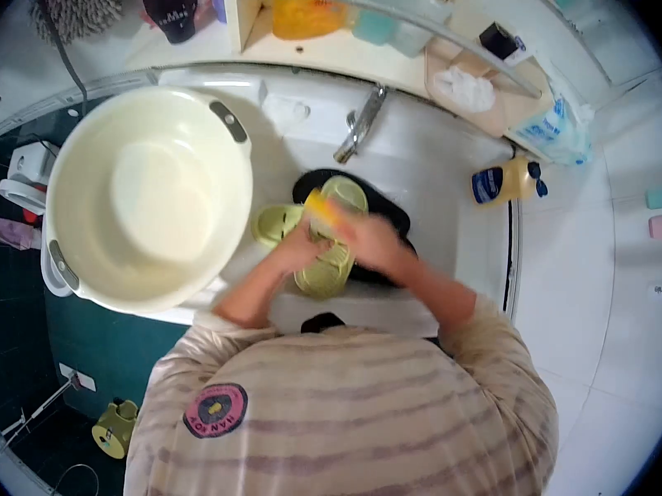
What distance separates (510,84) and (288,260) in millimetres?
427

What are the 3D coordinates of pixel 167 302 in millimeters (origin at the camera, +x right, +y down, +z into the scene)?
(-228, 77, 301)

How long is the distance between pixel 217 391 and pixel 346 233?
0.328 m

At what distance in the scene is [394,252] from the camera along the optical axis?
42.3cm

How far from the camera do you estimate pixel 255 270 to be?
35.9cm

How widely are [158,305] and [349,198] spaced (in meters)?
0.381

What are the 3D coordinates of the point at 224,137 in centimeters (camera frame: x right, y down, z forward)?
(-14.7, -15.6, 31.3)

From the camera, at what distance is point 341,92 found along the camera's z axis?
0.405 m

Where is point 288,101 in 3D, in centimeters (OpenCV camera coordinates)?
(-7.3, -26.3, 40.1)

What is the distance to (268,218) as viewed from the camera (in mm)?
495

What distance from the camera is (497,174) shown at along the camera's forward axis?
0.417 meters

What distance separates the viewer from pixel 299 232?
1.361ft

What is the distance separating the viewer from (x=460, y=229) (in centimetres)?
53.2

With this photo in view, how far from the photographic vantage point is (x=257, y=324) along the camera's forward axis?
0.337 meters

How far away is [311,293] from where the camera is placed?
42.4 cm
